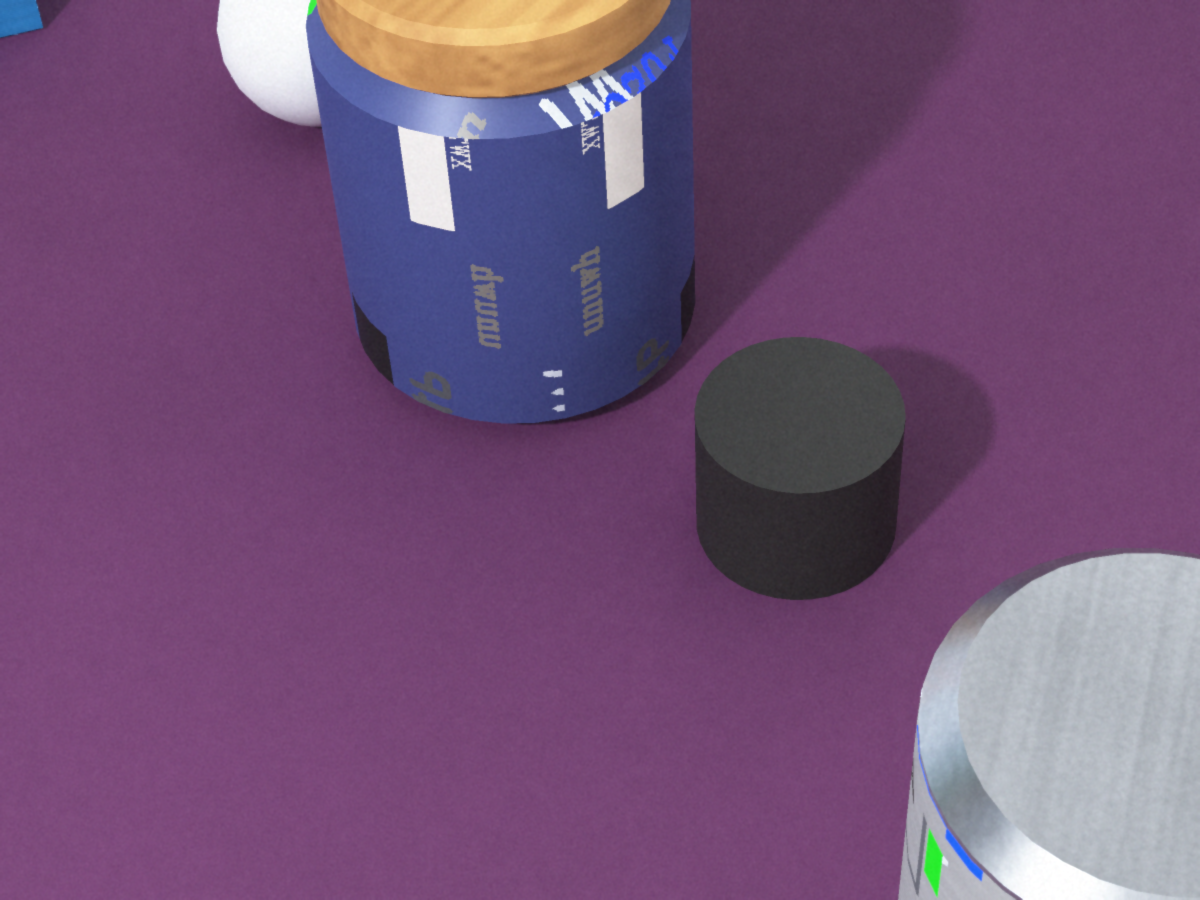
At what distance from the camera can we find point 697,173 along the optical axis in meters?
0.513

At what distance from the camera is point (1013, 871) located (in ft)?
0.809

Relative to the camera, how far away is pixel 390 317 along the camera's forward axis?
0.450 m

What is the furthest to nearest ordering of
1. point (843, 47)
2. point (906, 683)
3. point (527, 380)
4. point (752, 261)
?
1. point (843, 47)
2. point (752, 261)
3. point (527, 380)
4. point (906, 683)

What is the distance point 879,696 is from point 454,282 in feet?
0.352

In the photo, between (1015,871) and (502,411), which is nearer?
(1015,871)

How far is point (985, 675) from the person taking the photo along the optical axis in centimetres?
26.0

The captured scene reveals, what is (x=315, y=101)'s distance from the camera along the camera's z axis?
1.659ft

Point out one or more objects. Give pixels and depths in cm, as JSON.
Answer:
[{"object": "cap", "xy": [798, 467], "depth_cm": 41.6}]

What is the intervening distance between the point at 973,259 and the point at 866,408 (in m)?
0.081

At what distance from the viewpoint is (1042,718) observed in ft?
0.839

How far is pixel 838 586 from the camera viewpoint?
1.424 feet

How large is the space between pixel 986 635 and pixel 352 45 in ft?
0.620

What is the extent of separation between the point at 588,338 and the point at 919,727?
0.642ft

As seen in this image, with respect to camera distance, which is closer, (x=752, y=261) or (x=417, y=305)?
(x=417, y=305)

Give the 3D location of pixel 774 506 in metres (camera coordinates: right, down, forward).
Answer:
(0.031, 0.010, 0.416)

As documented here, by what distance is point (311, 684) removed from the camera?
0.427 m

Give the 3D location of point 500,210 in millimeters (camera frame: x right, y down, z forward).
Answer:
(-18, -42, 417)
